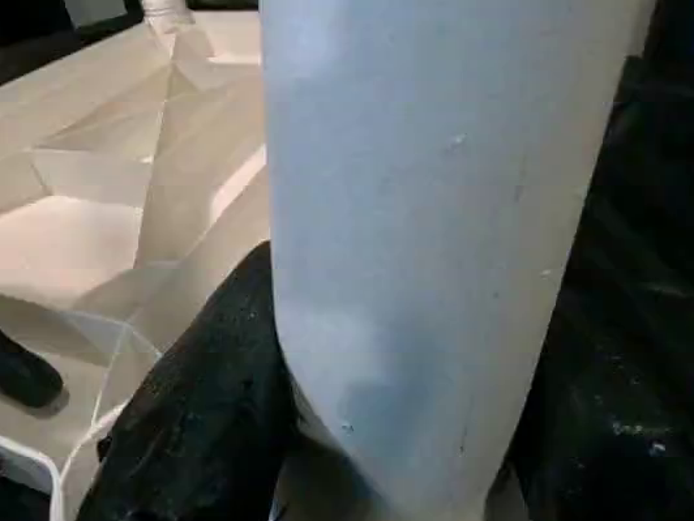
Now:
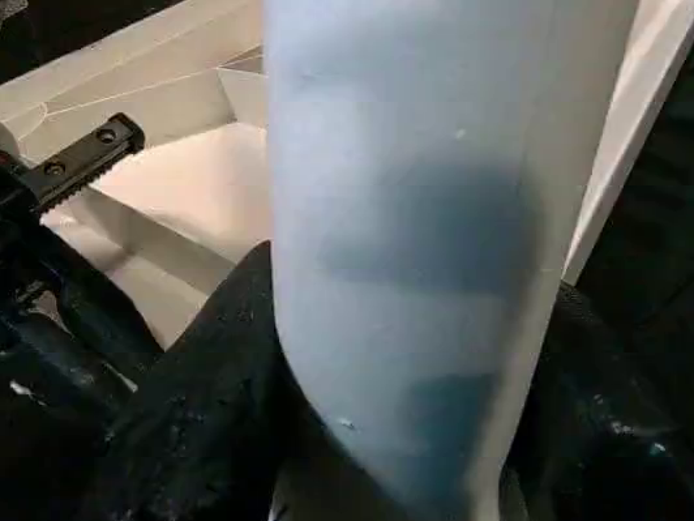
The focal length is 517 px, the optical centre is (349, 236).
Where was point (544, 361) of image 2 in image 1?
on the gripper
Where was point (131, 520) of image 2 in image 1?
on the gripper
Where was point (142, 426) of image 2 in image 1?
on the gripper
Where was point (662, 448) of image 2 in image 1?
on the gripper
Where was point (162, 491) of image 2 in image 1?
on the gripper
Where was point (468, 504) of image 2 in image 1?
on the gripper
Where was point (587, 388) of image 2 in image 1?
on the gripper
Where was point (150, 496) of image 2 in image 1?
on the gripper
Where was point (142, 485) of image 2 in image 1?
on the gripper
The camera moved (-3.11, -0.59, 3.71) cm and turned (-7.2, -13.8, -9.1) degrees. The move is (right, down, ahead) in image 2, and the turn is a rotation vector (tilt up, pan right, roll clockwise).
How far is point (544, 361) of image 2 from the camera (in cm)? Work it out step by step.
In image 1: it moves with the camera, so can't triangulate
Estimated depth ≈ 6.8 cm
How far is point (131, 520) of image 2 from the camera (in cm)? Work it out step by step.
In image 1: it moves with the camera, so can't triangulate
Estimated depth ≈ 4.9 cm
